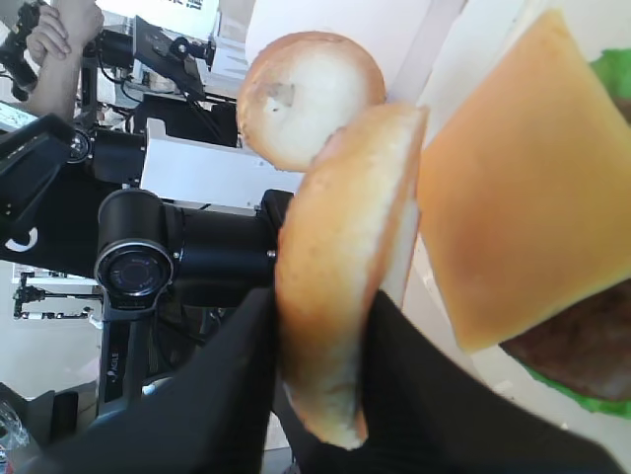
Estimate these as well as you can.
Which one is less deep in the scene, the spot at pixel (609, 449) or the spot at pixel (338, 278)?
spot at pixel (338, 278)

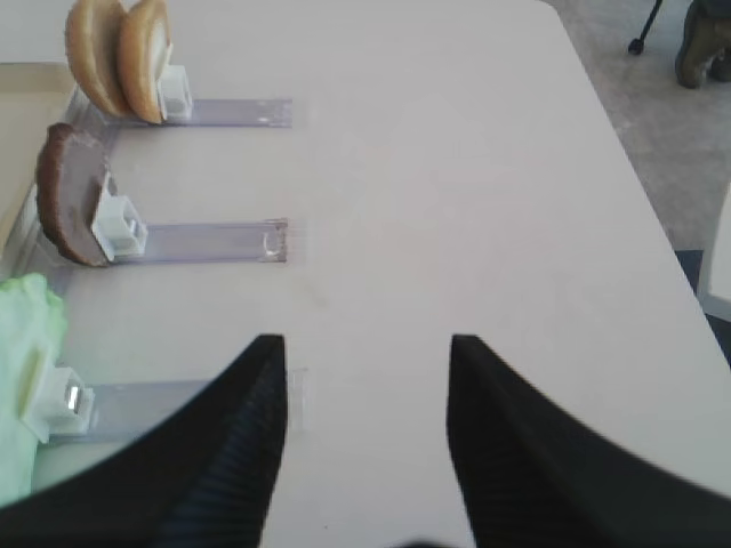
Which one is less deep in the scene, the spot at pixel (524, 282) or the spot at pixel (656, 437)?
spot at pixel (656, 437)

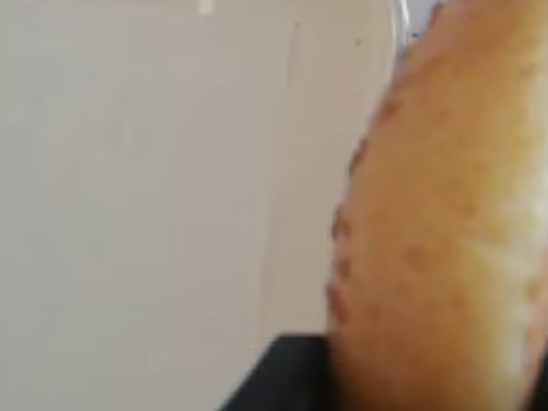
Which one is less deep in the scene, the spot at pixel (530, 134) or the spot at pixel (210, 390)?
spot at pixel (530, 134)

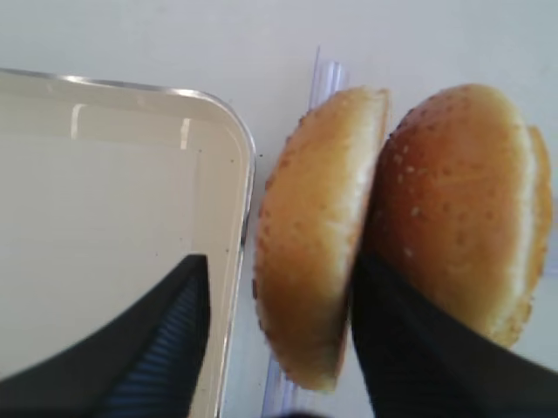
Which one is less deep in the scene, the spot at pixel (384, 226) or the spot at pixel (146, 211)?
spot at pixel (384, 226)

